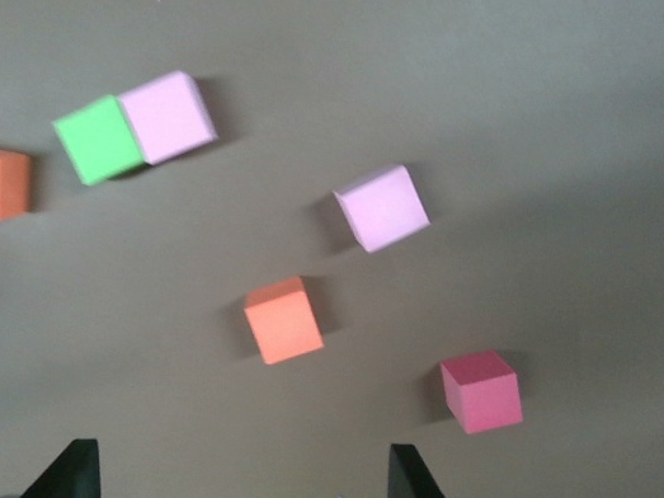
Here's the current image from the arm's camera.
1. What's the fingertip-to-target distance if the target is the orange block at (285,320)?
32.0 cm
